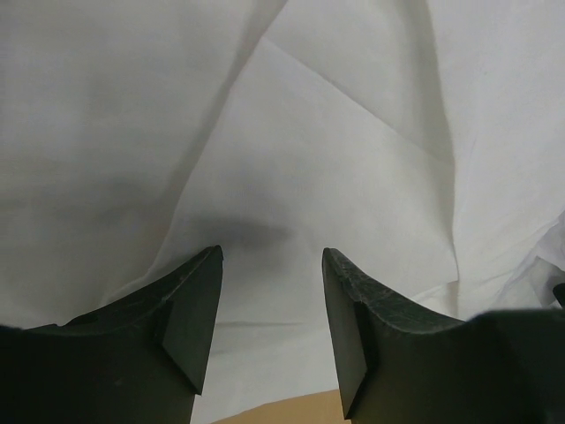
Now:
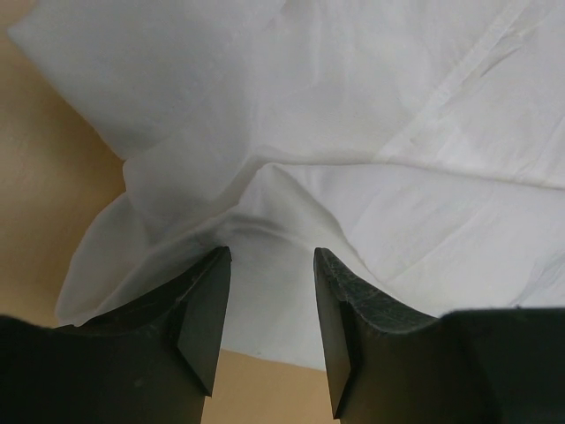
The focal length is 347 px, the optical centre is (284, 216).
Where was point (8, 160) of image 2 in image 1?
out of view
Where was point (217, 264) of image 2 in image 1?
on the gripper
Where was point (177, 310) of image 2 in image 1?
on the gripper
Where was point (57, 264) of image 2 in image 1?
out of view
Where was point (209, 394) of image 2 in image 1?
on the gripper
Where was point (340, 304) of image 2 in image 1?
on the gripper
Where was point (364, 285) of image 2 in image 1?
on the gripper
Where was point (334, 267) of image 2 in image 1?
on the gripper
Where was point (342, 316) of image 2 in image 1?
on the gripper
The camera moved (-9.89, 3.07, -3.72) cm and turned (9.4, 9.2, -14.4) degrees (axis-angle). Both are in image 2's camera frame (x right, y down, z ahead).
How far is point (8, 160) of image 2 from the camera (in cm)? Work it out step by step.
In image 1: out of view, so can't triangulate
Estimated depth ≈ 10.2 cm
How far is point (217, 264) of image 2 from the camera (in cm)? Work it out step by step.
In image 1: it moves with the camera, so can't triangulate
Estimated depth ≈ 12.7 cm
